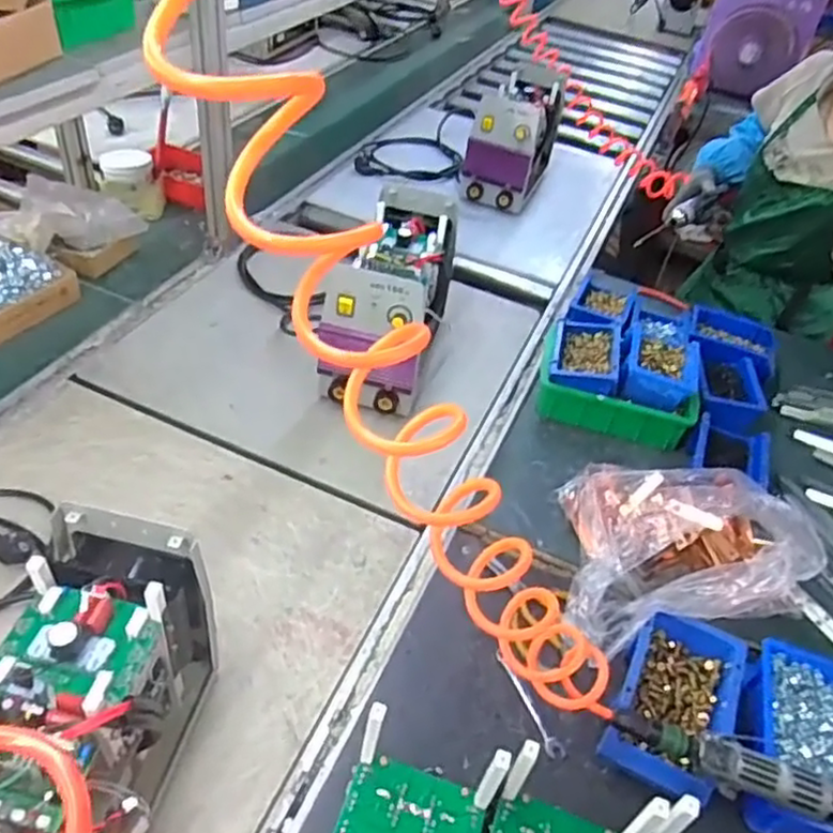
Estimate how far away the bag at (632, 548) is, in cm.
90.5
